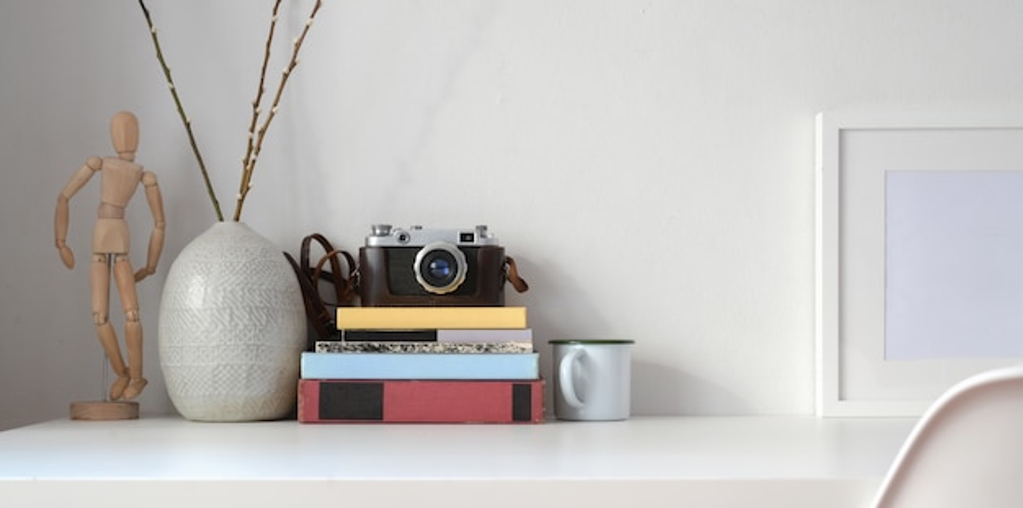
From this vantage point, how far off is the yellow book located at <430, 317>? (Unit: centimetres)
About 203.0cm from the camera.
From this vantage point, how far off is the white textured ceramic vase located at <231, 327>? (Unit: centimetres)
About 200.8cm from the camera.
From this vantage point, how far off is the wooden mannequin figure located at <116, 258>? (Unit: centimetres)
About 208.2cm from the camera.
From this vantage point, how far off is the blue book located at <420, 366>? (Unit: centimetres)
About 199.9cm from the camera.
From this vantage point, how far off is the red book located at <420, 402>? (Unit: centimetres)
About 199.4cm from the camera.
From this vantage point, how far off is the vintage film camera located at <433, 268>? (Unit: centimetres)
About 204.7cm from the camera.
